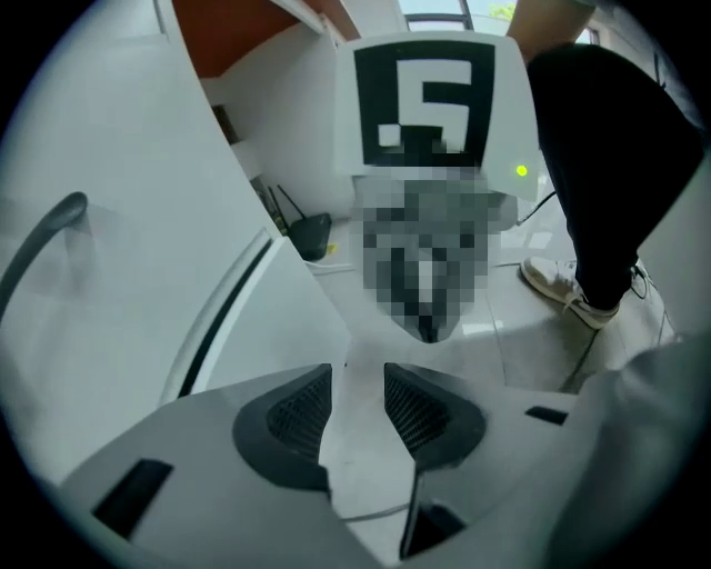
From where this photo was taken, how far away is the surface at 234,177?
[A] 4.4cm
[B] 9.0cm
[B] 9.0cm

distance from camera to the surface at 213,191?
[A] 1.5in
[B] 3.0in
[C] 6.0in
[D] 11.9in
[B] 3.0in

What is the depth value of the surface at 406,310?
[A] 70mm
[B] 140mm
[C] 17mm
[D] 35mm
[B] 140mm

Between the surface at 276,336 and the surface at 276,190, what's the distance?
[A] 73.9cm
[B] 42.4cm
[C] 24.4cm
[A] 73.9cm

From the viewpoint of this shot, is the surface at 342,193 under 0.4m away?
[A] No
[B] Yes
[A] No

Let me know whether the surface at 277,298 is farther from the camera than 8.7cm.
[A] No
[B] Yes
[B] Yes

